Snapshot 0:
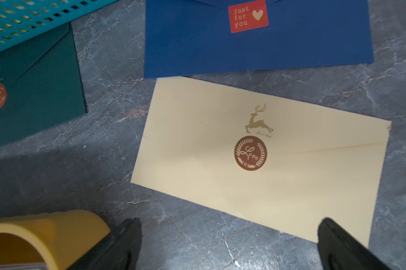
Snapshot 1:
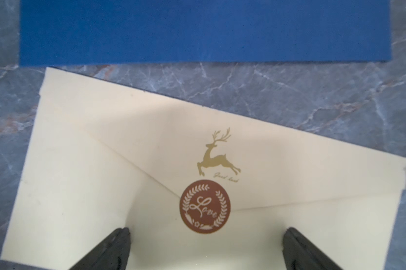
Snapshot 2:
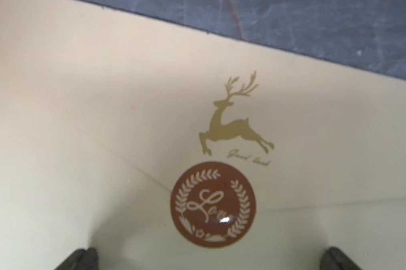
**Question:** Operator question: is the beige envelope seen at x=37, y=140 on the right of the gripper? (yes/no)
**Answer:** no

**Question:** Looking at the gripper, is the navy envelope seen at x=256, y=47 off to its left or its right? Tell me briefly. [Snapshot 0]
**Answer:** Right, that's it.

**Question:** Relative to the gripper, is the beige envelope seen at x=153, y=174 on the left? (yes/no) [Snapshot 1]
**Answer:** yes

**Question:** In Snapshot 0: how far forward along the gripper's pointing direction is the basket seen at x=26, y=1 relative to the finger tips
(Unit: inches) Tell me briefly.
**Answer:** Roughly 5.1 inches ahead of the tips.

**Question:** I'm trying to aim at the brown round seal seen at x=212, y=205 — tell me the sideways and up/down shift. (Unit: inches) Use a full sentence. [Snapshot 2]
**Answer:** The offset is 0.1 inches to the right and 0.6 inches up.

